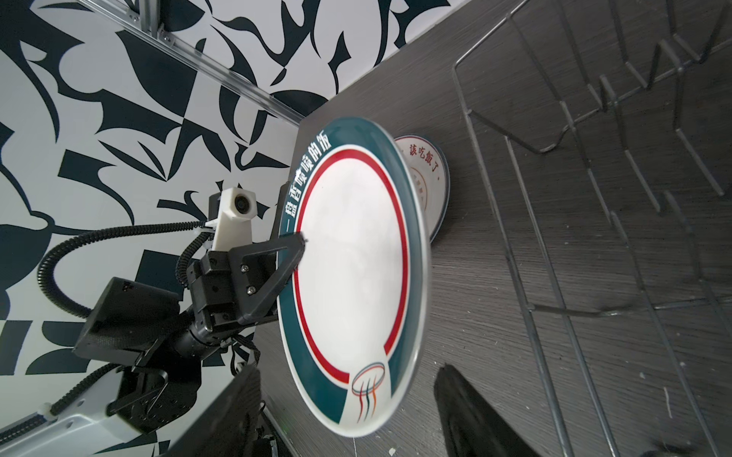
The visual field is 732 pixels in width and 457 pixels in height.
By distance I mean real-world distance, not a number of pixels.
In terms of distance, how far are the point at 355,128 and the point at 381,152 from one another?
3.2 centimetres

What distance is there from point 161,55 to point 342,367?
0.825 meters

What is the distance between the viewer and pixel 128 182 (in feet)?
1.965

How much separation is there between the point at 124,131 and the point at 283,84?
39.3cm

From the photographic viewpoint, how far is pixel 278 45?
1.937 ft

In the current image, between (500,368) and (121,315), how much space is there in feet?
1.155

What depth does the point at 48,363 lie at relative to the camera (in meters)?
0.522

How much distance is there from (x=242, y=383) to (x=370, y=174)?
0.379 ft

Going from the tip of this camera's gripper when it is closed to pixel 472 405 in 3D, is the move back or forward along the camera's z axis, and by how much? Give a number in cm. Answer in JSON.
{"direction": "back", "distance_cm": 2.3}

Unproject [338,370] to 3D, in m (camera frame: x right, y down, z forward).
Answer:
(-0.007, 0.084, 0.166)

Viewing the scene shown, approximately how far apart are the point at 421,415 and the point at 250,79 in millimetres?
826

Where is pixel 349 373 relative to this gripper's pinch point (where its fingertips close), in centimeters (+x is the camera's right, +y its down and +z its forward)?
(0.1, 3.1, 6.2)

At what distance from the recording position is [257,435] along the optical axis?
8.0 centimetres

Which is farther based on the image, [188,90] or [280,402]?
[188,90]

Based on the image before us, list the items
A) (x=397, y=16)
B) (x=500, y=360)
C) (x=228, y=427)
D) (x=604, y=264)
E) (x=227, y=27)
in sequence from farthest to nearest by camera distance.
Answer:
(x=227, y=27) → (x=397, y=16) → (x=500, y=360) → (x=604, y=264) → (x=228, y=427)

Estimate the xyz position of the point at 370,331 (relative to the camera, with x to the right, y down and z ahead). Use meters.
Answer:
(0.012, 0.055, 0.150)

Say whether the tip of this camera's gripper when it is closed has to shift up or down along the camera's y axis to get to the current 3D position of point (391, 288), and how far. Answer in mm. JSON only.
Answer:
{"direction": "up", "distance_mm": 22}

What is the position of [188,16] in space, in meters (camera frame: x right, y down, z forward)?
(-0.353, -0.445, 0.565)

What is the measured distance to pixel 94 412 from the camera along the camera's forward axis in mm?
259

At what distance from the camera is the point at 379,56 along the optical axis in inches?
21.89

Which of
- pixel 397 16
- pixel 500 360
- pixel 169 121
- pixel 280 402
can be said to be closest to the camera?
pixel 500 360

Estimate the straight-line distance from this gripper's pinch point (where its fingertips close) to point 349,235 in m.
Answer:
0.099

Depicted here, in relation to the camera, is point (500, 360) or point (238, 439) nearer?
point (238, 439)

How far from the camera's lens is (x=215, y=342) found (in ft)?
0.867

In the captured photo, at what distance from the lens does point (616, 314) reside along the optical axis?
0.191 meters

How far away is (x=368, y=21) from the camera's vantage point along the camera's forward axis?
49.0 centimetres

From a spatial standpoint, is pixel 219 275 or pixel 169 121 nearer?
pixel 219 275
